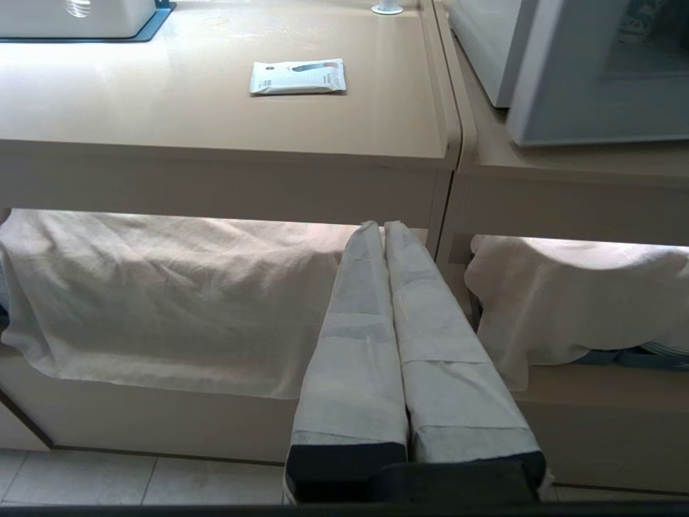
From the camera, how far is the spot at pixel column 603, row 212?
0.521 metres

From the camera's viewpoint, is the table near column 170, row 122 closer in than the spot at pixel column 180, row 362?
yep

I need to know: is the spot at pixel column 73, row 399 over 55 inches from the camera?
nope

